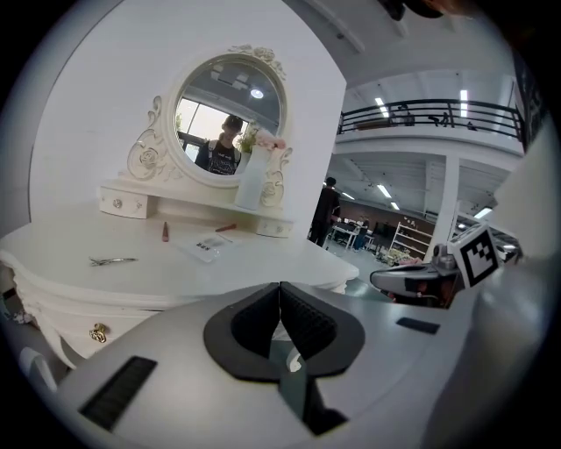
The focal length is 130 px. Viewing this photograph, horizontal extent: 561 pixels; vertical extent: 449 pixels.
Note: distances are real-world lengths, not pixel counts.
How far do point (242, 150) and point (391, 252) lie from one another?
6451 mm

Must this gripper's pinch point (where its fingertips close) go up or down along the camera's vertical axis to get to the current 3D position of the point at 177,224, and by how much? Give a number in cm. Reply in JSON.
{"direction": "up", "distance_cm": 4.8}

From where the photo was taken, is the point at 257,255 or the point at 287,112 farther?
the point at 287,112

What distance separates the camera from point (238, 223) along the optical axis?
55.7cm

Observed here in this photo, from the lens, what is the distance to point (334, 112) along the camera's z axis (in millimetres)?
713

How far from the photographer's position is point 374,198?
16.090 feet

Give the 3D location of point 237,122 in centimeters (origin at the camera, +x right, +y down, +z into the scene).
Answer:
(-17.7, -41.8, 46.1)

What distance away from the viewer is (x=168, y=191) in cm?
34.2

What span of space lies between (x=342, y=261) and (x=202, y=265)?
0.481 meters

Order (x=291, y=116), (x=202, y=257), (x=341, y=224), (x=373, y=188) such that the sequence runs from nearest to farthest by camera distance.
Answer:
(x=202, y=257), (x=291, y=116), (x=373, y=188), (x=341, y=224)

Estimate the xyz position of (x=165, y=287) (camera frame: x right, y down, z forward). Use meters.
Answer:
(-0.162, 0.093, 0.142)

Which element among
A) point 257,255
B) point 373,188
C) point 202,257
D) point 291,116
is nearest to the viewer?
point 202,257

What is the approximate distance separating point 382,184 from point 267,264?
17.470ft

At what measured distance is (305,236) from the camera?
2.857 feet

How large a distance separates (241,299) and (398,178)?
188.20 inches

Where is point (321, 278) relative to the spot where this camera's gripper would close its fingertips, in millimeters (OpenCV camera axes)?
(101, 93, 209)

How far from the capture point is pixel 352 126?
2.637m

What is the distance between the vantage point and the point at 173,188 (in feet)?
1.314

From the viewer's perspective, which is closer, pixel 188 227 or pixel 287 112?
pixel 188 227

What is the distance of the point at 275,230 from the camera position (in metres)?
0.538

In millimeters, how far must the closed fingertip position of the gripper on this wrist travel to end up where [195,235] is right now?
321

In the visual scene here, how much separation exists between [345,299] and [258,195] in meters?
0.450

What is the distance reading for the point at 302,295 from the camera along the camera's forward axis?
0.082 metres

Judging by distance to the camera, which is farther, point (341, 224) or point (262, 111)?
point (341, 224)

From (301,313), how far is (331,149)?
96.3 centimetres

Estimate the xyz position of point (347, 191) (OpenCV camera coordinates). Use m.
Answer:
(2.942, -1.327, 5.265)

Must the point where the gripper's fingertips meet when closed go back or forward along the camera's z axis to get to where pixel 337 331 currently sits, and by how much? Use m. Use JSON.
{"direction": "back", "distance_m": 0.063}
